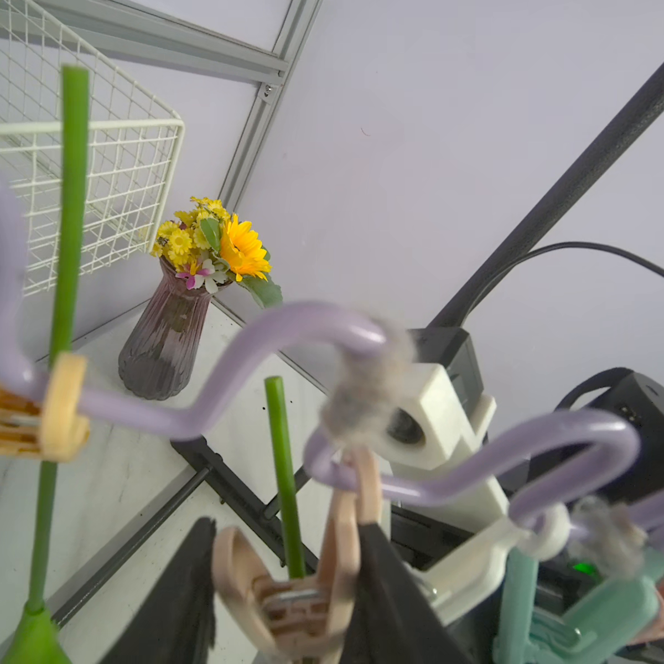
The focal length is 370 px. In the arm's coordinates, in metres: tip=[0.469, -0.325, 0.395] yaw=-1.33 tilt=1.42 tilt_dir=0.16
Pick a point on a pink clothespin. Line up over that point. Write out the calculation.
Pink clothespin: at (284, 597)
Where the gripper would land: (290, 538)
Gap right in the image ≈ -0.001 m
Gap up in the image ≈ -0.013 m
Image right, in the arm's axes = (cos(yaw), sin(yaw)) = (cos(-1.33), sin(-1.33)) = (0.238, -0.971)
Image up, in the arm's axes = (-sin(yaw), cos(yaw)) = (0.971, 0.238)
Move = gap right * image right + gap up * image up = -0.001 * (0.238, -0.971) + (-0.013) * (0.971, 0.238) = (-0.013, -0.002) m
Target = tip + move = (0.469, -0.325) + (-0.013, -0.002) = (0.456, -0.327) m
Distance to move = sqrt((-0.013)^2 + (-0.002)^2) = 0.013 m
Already lined up (within 0.02 m)? 0.013 < 0.02, so yes
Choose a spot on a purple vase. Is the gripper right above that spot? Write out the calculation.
Purple vase: at (169, 338)
Where the gripper would land: (290, 538)
Gap right in the image ≈ -0.049 m
Gap up in the image ≈ 0.337 m
Image right, in the arm's axes = (cos(yaw), sin(yaw)) = (cos(-1.33), sin(-1.33)) = (0.238, -0.971)
Image up, in the arm's axes = (-sin(yaw), cos(yaw)) = (0.971, 0.238)
Move = gap right * image right + gap up * image up = -0.049 * (0.238, -0.971) + 0.337 * (0.971, 0.238) = (0.316, 0.128) m
Target = tip + move = (0.469, -0.325) + (0.316, 0.128) = (0.785, -0.197) m
Distance to move = sqrt(0.316^2 + 0.128^2) = 0.341 m
Lined up (within 0.02 m)? 0.341 >= 0.02, so no
